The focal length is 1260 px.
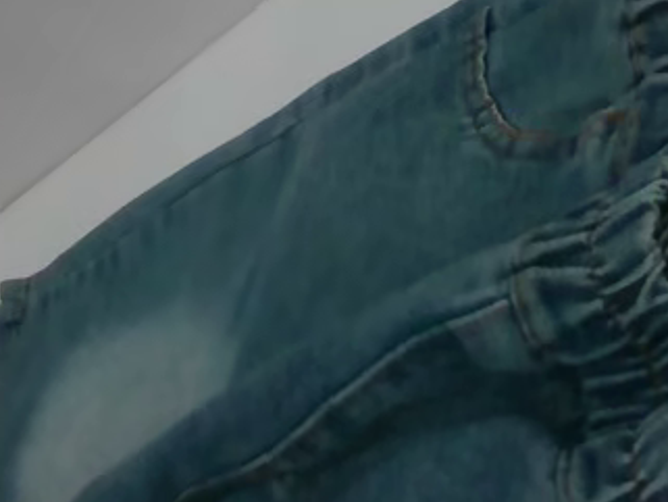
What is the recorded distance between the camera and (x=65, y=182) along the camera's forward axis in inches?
29.68

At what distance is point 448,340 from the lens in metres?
0.32

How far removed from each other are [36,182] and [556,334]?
55.6cm

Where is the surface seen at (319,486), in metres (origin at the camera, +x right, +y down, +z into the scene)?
(-0.004, 0.069, 0.378)

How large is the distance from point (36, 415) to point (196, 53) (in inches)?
8.06

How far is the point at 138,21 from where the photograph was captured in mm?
653

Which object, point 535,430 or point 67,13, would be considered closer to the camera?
point 535,430

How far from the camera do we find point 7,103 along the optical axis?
0.72 m

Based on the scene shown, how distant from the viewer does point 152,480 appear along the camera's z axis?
417mm

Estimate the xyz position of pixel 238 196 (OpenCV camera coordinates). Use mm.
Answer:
(-40, -23, 530)

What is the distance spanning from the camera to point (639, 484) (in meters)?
0.27

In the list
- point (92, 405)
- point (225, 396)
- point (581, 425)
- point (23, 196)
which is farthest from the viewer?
point (23, 196)

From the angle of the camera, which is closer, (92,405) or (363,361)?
(363,361)

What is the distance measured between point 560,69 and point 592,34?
0.67 inches

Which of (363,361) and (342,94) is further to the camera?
(342,94)

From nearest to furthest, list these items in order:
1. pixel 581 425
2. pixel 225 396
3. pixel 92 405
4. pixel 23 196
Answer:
pixel 581 425, pixel 225 396, pixel 92 405, pixel 23 196

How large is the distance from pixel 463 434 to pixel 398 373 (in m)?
0.03

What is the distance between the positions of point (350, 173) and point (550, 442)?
0.17 meters

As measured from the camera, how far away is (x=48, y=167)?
2.557 ft

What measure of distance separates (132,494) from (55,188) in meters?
0.37

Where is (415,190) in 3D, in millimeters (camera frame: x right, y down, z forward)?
(27, -20, 411)

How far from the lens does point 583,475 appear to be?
28.4cm

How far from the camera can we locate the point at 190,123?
0.64 m
